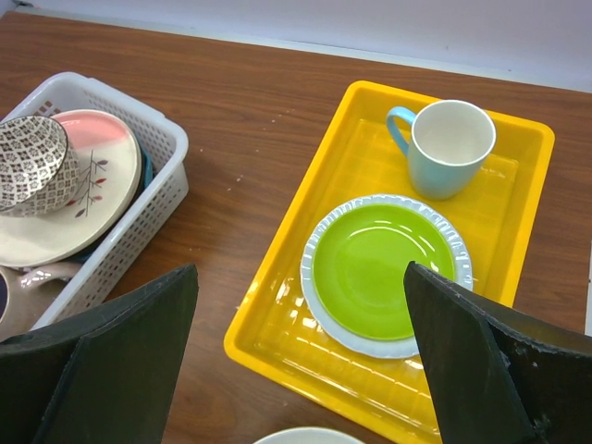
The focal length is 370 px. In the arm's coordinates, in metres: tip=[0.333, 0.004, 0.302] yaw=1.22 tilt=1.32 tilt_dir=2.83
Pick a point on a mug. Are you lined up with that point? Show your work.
Mug: pixel (449, 147)
Going straight down, the gripper lands at: (338, 350)
Offset right in the picture ≈ 0.138 m
Offset up in the picture ≈ 0.213 m
Picture right, in the arm's axes = (cos(yaw), sin(yaw)) = (cos(1.22), sin(1.22)) = (0.344, 0.939)
Picture up, in the arm's axes = (-sin(yaw), cos(yaw)) = (-0.939, 0.344)
Move = offset right · picture right + offset up · picture up = 0.138 · (0.344, 0.939) + 0.213 · (-0.939, 0.344) = (-0.153, 0.203) m
New position = tip + move = (0.333, 0.004) + (-0.153, 0.203) = (0.180, 0.207) m
Distance to move = √((-0.153)² + 0.203²) = 0.254 m
Lined up (within 0.02 m)? 0.254 ≥ 0.02, so no
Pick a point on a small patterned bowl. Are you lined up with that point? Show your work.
Small patterned bowl: pixel (40, 171)
Going straight down, the gripper lands at: (338, 350)
Offset right in the picture ≈ -0.290 m
Offset up in the picture ≈ 0.160 m
Picture right, in the arm's axes = (cos(yaw), sin(yaw)) = (cos(1.22), sin(1.22)) = (0.344, 0.939)
Picture up, in the arm's axes = (-sin(yaw), cos(yaw)) = (-0.939, 0.344)
Move = offset right · picture right + offset up · picture up = -0.290 · (0.344, 0.939) + 0.160 · (-0.939, 0.344) = (-0.250, -0.217) m
New position = tip + move = (0.333, 0.004) + (-0.250, -0.217) = (0.083, -0.213) m
Distance to move = √((-0.250)² + (-0.217)²) = 0.331 m
Lined up (within 0.02 m)? 0.331 ≥ 0.02, so no
